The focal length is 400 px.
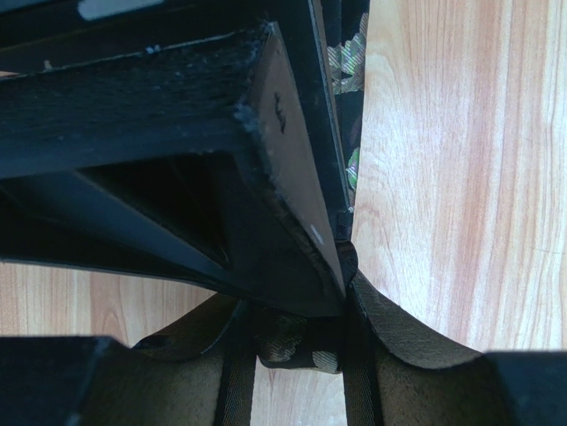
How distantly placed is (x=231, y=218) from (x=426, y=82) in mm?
111

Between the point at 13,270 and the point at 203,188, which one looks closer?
the point at 203,188

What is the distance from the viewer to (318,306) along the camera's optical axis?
0.101m

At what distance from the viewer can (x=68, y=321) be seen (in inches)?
6.35

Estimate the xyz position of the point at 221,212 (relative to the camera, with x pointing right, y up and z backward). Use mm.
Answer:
(-11, 0, -72)

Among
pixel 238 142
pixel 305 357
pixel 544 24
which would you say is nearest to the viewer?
pixel 238 142

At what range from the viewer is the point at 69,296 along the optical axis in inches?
6.32

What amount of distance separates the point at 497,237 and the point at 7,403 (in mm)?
160

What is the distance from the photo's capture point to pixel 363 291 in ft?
0.359

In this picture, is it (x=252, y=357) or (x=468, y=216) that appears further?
(x=468, y=216)

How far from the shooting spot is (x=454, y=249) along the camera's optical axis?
15.3 cm

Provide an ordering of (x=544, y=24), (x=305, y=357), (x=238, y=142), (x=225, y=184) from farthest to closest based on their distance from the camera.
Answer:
(x=544, y=24), (x=305, y=357), (x=225, y=184), (x=238, y=142)

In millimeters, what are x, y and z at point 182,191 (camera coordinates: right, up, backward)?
(-18, 4, -70)

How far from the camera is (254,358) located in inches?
4.90

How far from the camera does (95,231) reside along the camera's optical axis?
0.078 m

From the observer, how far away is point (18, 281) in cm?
16.1

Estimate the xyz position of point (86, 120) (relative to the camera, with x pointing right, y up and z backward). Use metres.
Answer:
(-0.023, 0.011, -0.047)

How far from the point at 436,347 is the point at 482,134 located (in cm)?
10.6

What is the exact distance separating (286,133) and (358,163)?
100mm

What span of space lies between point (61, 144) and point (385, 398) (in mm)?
64

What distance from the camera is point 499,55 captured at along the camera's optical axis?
14.5cm

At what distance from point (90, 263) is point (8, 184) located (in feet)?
0.064

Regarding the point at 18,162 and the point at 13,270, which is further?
the point at 13,270
